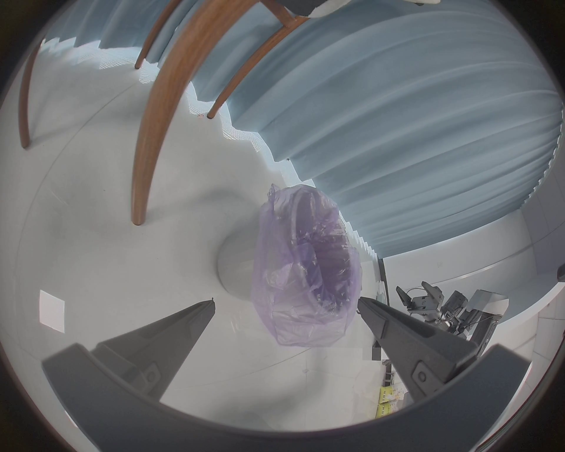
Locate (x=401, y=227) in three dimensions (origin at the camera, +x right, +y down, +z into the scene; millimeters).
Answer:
(1138, 19, 1224)

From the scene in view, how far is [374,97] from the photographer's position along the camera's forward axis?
341mm

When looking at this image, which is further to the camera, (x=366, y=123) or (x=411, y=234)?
(x=411, y=234)

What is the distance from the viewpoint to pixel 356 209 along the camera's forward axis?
1.014 m

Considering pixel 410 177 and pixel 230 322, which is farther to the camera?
pixel 410 177

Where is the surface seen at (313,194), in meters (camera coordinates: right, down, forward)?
(0.051, -0.052, 0.246)

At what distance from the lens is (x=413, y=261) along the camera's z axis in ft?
6.194

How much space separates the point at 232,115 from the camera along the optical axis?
0.462 metres

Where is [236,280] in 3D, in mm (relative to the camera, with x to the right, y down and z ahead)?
(-95, 113, 296)

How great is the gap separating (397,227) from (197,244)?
1.558m

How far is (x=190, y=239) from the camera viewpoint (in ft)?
1.009

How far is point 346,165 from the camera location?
720 mm

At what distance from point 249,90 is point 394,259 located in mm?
2731

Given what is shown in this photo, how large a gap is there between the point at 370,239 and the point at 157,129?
1746 mm

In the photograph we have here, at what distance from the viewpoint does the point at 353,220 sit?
1.147 meters

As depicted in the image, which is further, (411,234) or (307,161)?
(411,234)

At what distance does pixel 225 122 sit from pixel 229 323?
646 mm

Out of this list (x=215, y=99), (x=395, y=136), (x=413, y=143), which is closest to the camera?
(x=215, y=99)

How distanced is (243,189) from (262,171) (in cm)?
15.3

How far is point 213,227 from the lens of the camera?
360 millimetres

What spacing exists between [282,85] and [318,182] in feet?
1.794

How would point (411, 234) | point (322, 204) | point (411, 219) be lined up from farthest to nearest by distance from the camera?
point (411, 234) > point (411, 219) > point (322, 204)

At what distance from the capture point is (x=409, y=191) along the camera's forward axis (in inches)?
30.88
